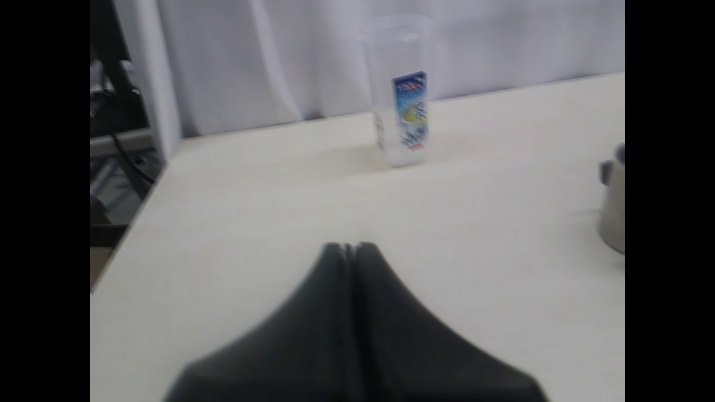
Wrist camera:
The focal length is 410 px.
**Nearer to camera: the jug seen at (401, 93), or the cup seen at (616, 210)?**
The cup.

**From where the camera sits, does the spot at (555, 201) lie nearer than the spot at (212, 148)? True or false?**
True.

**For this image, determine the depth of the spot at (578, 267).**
35.1 cm.

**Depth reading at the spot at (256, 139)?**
64.7 cm.

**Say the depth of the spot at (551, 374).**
27.7 cm.

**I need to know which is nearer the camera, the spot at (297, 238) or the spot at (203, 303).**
The spot at (203, 303).

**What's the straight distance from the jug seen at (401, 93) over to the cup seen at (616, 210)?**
23.8 cm.

